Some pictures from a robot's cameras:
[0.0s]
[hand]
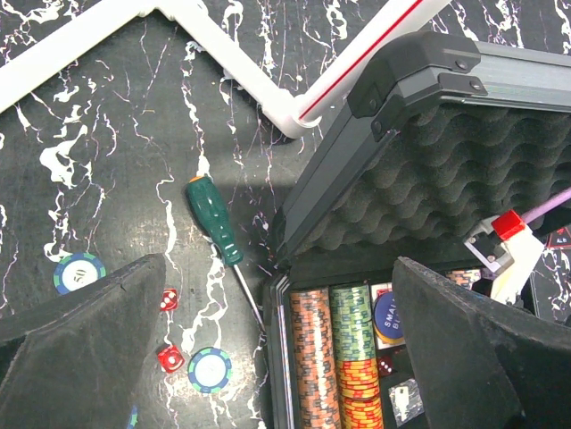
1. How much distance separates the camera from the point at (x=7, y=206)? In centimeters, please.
31.4 centimetres
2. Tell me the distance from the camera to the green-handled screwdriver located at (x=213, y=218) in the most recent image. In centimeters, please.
35.2 centimetres
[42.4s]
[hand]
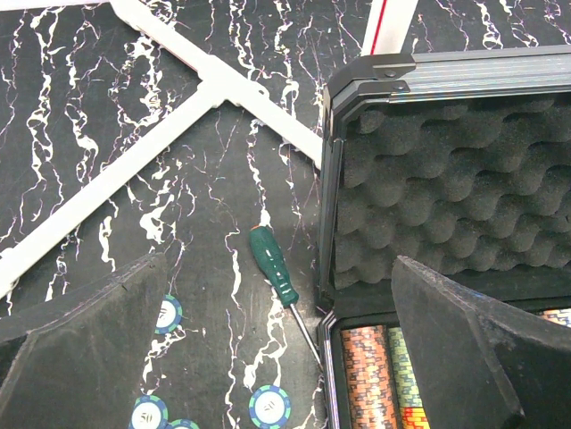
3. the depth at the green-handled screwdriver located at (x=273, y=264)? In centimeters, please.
39.5 centimetres
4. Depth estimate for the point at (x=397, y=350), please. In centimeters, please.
35.0 centimetres
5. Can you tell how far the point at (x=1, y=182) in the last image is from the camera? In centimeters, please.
44.6 centimetres
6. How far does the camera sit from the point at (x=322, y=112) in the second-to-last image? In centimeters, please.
34.9 centimetres
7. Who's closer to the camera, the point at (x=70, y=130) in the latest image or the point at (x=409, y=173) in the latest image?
The point at (x=409, y=173) in the latest image
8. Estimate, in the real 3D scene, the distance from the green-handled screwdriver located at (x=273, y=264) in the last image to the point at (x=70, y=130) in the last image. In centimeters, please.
30.7 centimetres
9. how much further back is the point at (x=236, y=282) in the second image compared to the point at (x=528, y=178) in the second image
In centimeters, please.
14.4 centimetres
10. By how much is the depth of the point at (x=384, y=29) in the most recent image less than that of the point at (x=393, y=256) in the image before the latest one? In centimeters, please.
14.6 centimetres
